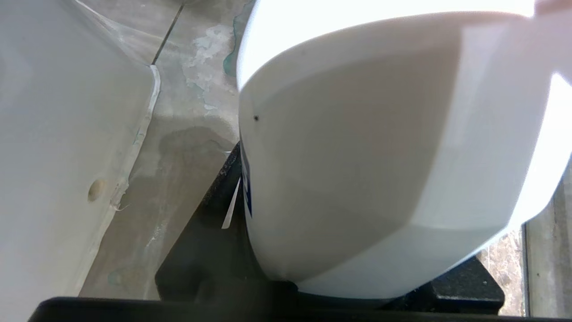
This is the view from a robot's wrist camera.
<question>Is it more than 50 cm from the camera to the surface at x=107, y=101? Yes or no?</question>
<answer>no</answer>
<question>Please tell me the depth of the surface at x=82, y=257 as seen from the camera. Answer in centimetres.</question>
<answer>approx. 22.5 cm</answer>
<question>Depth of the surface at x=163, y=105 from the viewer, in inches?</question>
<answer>approx. 11.2 in</answer>
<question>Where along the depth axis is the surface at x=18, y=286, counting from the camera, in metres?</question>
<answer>approx. 0.181 m</answer>
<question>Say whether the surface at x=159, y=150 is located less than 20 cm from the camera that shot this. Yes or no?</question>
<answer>no</answer>
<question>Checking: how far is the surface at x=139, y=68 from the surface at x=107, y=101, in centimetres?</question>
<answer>approx. 5.6 cm</answer>
